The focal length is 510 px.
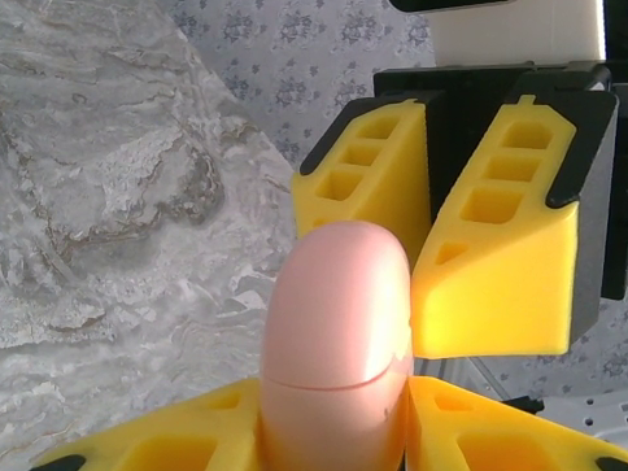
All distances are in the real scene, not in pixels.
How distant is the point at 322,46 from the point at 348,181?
59.2cm

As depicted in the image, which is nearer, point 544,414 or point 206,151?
point 544,414

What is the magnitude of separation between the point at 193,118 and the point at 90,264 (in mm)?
245

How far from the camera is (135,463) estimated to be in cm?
6.6

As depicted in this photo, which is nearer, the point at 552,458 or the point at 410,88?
the point at 552,458

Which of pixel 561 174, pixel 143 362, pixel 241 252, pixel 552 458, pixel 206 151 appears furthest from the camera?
pixel 206 151

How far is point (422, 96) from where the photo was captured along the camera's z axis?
146mm

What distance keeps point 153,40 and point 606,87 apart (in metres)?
0.563

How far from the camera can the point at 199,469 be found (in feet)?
0.230

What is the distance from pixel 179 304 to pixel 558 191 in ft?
1.167

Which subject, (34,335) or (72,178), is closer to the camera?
(34,335)

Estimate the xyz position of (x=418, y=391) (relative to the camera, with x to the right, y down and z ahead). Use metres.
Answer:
(0.016, 0.024, 0.080)

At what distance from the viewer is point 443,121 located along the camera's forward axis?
0.149m

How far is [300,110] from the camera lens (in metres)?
0.714

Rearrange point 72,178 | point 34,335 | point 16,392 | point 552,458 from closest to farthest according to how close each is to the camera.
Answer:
point 552,458, point 16,392, point 34,335, point 72,178

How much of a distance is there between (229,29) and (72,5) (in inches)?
9.41

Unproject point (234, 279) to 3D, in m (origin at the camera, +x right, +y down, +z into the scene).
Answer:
(-0.073, 0.040, 0.471)

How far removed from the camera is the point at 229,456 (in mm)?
65

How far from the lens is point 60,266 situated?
1.159ft

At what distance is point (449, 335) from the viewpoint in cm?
9.9

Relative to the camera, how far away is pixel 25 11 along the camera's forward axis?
460 mm

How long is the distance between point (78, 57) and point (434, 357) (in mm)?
489

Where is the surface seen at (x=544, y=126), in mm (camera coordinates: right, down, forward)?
(53, -25, 113)
